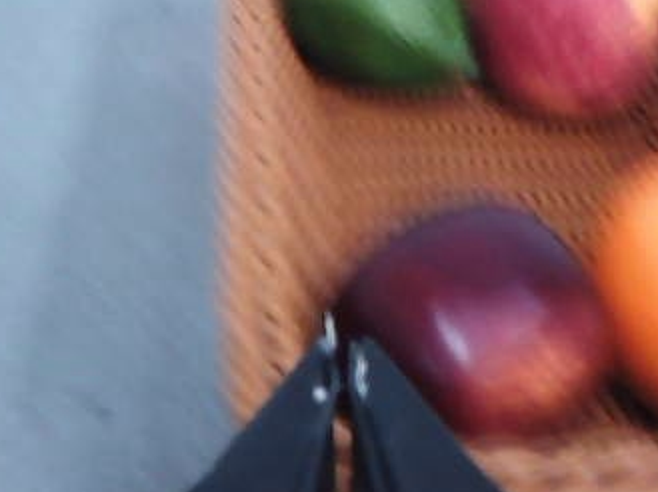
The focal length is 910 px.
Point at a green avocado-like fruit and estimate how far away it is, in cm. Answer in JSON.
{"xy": [373, 11], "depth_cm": 34.5}
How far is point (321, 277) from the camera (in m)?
0.261
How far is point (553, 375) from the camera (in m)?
0.198
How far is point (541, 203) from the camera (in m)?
0.327
